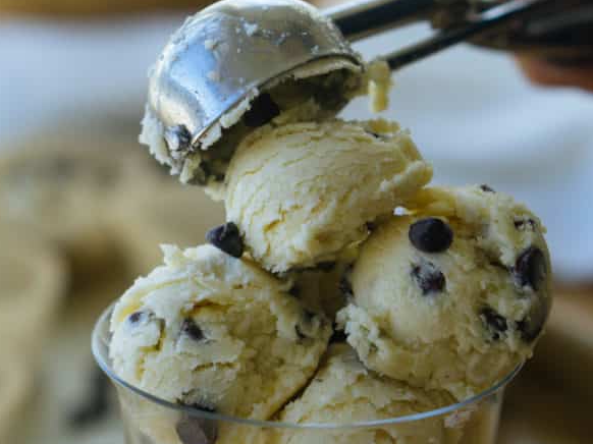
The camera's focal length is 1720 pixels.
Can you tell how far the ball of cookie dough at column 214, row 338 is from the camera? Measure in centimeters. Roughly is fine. The depth is 35cm.
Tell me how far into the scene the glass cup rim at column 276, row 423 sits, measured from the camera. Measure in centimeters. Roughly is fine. That's 33cm.
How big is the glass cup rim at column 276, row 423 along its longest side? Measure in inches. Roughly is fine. About 3in.
